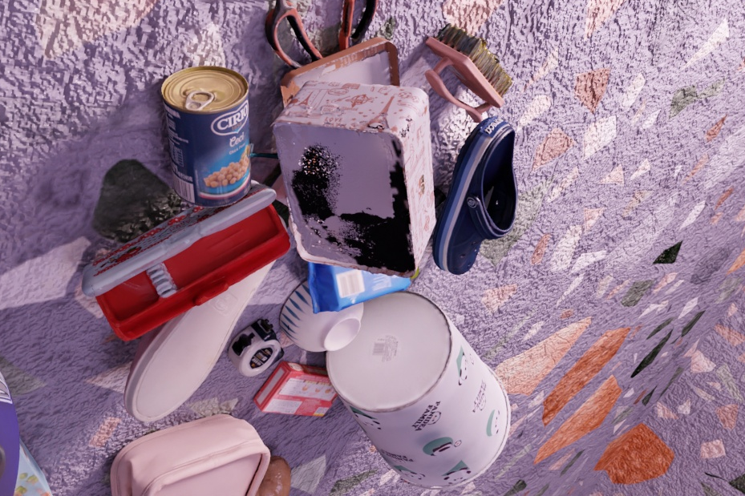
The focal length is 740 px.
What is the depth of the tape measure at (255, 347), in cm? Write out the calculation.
Opposite edges: (229, 359), (273, 325)
Real span across the view ≈ 7.1 cm
Span in pixels = √((273 - 229)² + (359 - 325)²) = 56 px
Distance = focal length · real span / span in pixels = 740 · 7.1 / 56 = 93.8 cm
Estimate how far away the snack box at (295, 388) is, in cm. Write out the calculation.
Opposite edges: (259, 388), (336, 395)
Real span across the view ≈ 11.4 cm
Span in pixels = √((336 - 259)² + (395 - 388)²) = 77 px
Distance = focal length · real span / span in pixels = 740 · 11.4 / 77 = 109.6 cm
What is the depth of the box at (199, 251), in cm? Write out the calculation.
Opposite edges: (83, 292), (275, 192)
Real span across the view ≈ 21.1 cm
Span in pixels = √((275 - 83)² + (292 - 192)²) = 216 px
Distance = focal length · real span / span in pixels = 740 · 21.1 / 216 = 72.3 cm
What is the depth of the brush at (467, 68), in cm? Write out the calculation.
Opposite edges: (441, 29), (500, 107)
Real span across the view ≈ 11.4 cm
Span in pixels = √((500 - 441)² + (107 - 29)²) = 98 px
Distance = focal length · real span / span in pixels = 740 · 11.4 / 98 = 86.1 cm
